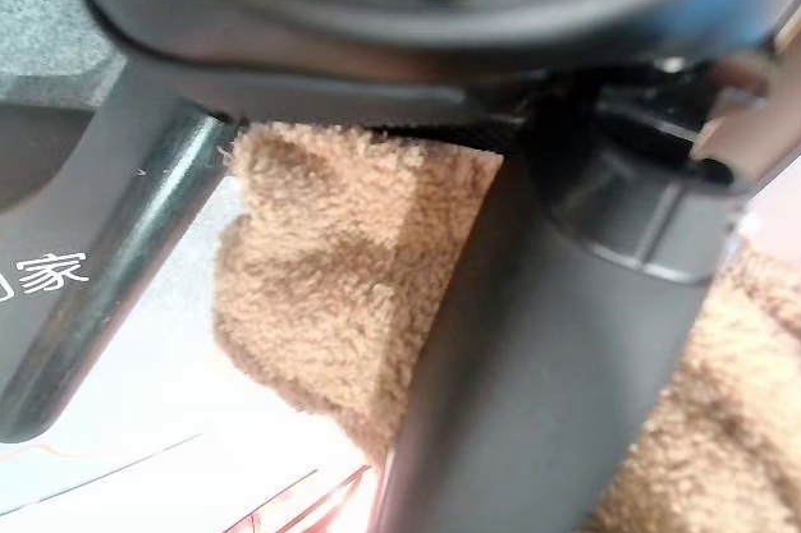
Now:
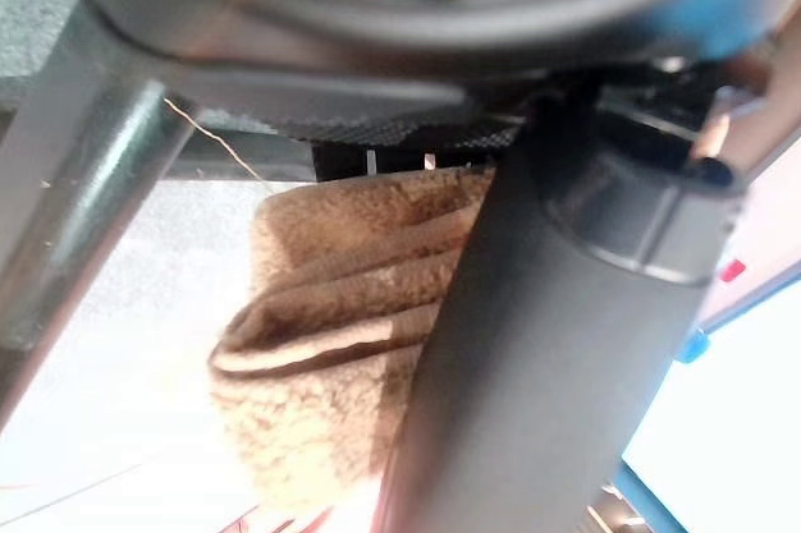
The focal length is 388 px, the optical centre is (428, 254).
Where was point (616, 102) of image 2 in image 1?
on the gripper
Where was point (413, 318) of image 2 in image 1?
moved
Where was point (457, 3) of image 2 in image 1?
on the gripper
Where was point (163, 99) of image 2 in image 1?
hidden
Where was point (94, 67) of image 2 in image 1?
hidden
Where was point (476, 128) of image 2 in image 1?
on the gripper
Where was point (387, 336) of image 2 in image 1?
moved
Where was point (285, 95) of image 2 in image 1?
on the gripper
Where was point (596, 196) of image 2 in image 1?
on the gripper
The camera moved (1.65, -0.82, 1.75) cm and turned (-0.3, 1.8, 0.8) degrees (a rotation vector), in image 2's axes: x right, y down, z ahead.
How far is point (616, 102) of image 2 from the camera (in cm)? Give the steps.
Same point in image 1: it moves with the camera, so can't triangulate
Estimated depth: about 5.4 cm
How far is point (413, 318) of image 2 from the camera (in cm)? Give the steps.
Same point in image 1: it moved, so can't triangulate
Estimated depth: about 7.9 cm
